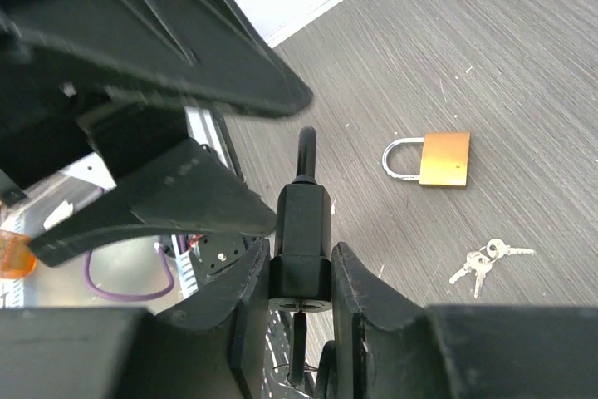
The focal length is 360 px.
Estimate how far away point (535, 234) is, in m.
0.356
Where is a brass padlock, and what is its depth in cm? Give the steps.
Location: (447, 145)
Endpoints: (382, 159), (468, 159)
Apparent size = 468 - 382 = 86 px
True size ≈ 10.0 cm
Depth = focal length × true size / apparent size = 360 × 10.0 / 86 = 41.9 cm
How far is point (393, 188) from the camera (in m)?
0.434
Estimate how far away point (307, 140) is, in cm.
16.3
